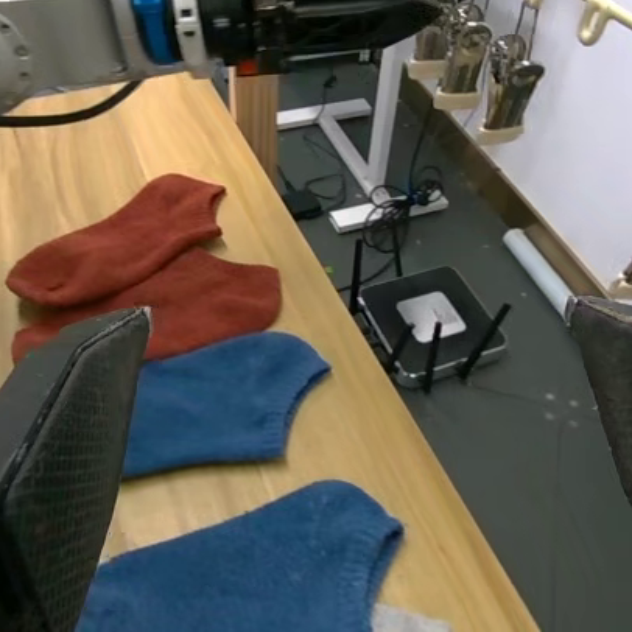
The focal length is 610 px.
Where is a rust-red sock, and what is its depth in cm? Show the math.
Position in the image: (101, 259)
Edge pixels: (29, 299), (223, 187)
Size in the image = √((223 - 29)² + (299 - 187)²) = 224 px
Physical size ≈ 18.4 cm
Distance = focal length × physical size / size in the image = 610 × 18.4 / 224 = 50.1 cm
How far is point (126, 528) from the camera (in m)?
0.342
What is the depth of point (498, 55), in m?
0.274
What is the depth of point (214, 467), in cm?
36.8
